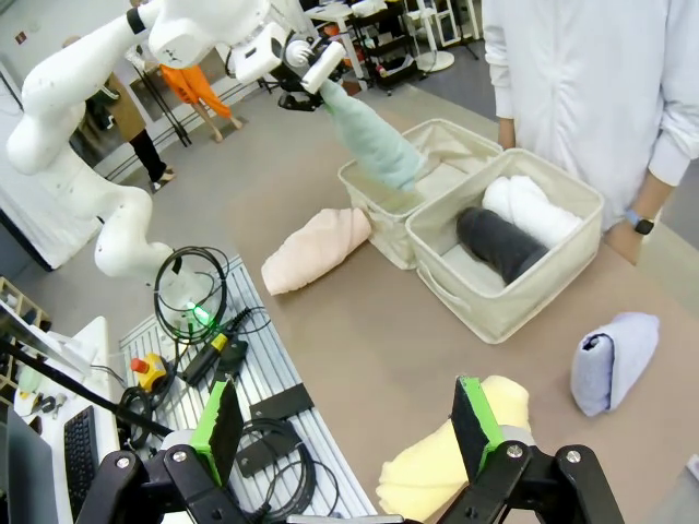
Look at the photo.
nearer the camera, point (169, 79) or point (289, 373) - point (289, 373)
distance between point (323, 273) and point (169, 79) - 3.383 m
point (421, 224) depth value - 0.664 m
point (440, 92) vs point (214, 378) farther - point (440, 92)
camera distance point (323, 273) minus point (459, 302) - 0.199 m
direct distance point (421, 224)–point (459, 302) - 0.154 m
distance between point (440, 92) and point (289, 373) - 2.687 m
